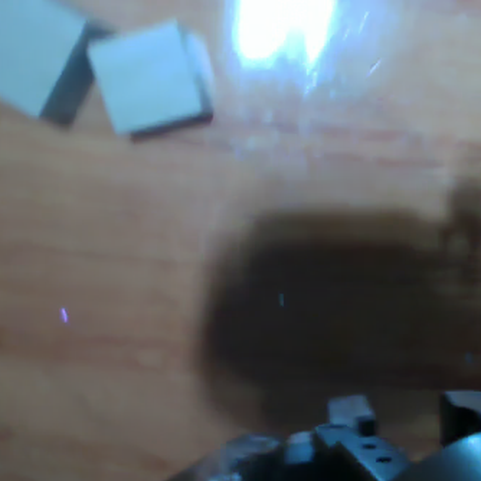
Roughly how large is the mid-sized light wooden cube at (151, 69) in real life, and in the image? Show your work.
Real span: about 5.3 cm
Endpoints: (141, 30), (168, 129)
Apparent span = sqrt((168 - 141)^2 + (129 - 30)^2) = 103 px
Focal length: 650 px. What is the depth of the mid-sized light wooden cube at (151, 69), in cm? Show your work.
Depth = focal length * real span / apparent span = 650 * 5.3 / 103 = 33.4 cm
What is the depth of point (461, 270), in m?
0.423
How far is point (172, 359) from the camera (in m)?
0.438
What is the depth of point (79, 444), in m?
0.455
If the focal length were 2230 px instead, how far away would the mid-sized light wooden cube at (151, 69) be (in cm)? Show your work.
Depth = focal length * real span / apparent span = 2230 * 5.3 / 103 = 114.7 cm
